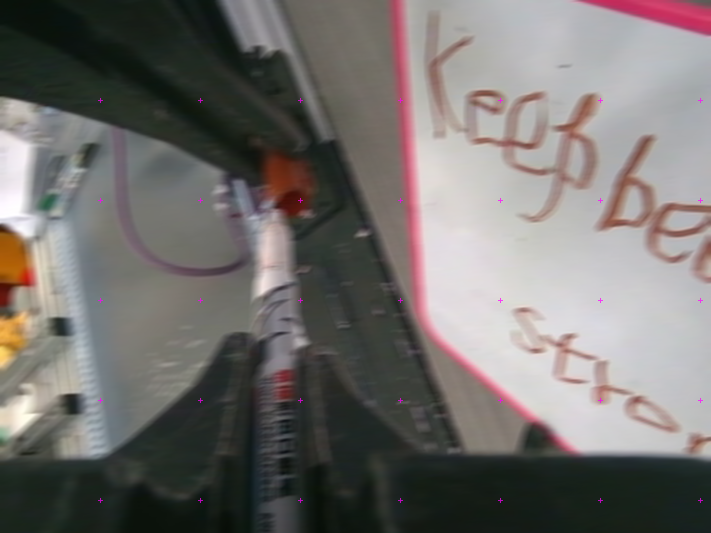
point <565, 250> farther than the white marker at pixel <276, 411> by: 18.7 centimetres
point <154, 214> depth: 76.0 centimetres
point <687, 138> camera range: 22.2 centimetres
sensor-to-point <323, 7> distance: 61.9 centimetres
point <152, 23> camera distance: 15.1 centimetres
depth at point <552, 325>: 34.1 centimetres
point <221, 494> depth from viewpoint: 7.4 centimetres
